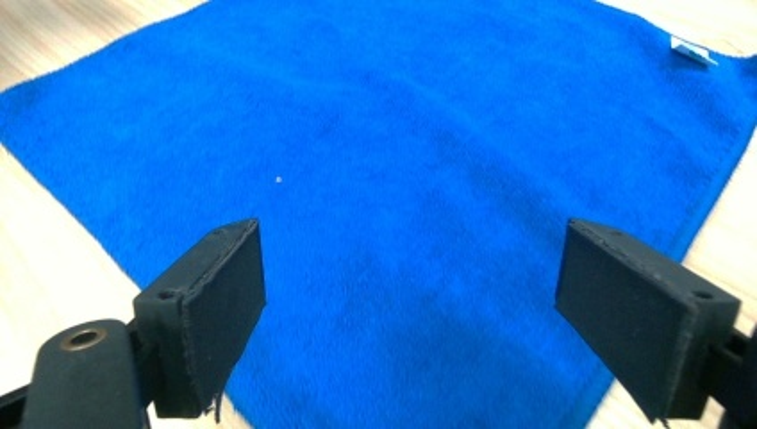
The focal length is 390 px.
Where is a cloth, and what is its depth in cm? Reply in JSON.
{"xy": [402, 115], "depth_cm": 19.4}
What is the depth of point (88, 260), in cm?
15.8
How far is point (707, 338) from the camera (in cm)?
6.2
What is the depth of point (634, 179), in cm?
17.1
